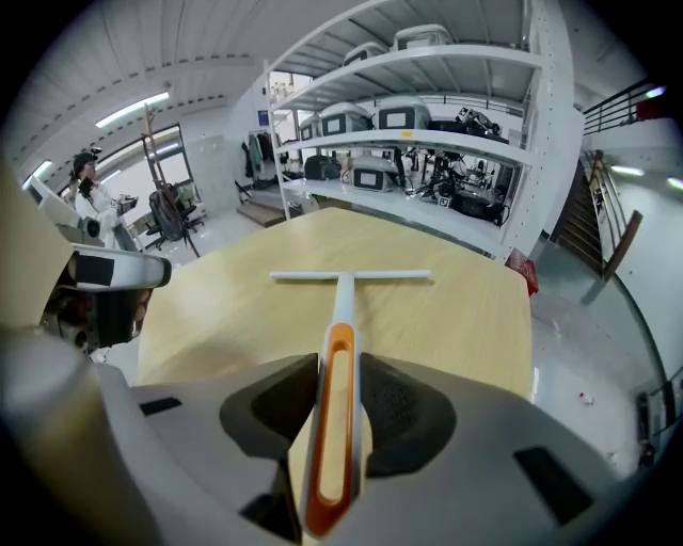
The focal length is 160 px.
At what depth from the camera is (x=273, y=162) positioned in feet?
11.889

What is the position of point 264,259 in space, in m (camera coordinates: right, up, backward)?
(-0.152, 0.034, -0.305)

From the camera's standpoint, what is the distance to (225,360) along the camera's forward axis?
0.146m

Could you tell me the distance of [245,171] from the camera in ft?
10.974

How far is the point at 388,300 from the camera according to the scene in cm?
20.8

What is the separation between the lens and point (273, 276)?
24.8 cm

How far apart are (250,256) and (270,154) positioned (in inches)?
182.32

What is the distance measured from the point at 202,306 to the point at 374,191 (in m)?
1.214

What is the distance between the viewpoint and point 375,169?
3.265ft

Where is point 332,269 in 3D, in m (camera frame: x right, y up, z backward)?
(-0.013, 0.013, -0.268)

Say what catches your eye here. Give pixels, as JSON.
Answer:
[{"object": "staircase", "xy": [604, 230]}]

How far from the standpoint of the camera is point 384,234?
36.5cm

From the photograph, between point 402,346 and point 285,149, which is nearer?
point 402,346

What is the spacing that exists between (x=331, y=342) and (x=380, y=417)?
58 mm

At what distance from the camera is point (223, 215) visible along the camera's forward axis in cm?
318.0

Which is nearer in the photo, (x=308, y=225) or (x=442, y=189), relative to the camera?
(x=308, y=225)

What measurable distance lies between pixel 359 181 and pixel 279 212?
1.824m

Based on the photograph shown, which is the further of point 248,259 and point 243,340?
point 248,259
